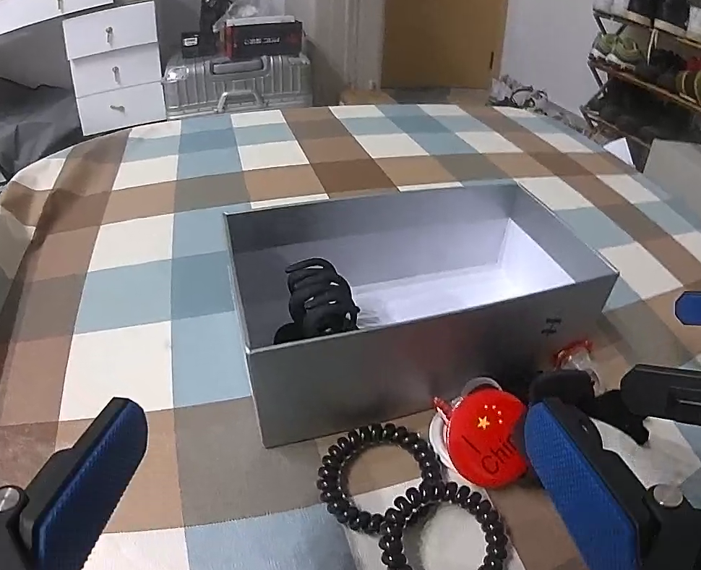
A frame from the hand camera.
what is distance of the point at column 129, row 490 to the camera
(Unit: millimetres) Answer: 161
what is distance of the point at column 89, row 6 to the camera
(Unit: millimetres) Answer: 1065
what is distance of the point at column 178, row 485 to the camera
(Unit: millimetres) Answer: 167
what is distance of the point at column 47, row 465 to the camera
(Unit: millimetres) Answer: 70
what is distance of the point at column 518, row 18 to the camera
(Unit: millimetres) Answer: 1916
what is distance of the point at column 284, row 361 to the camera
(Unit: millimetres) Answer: 153
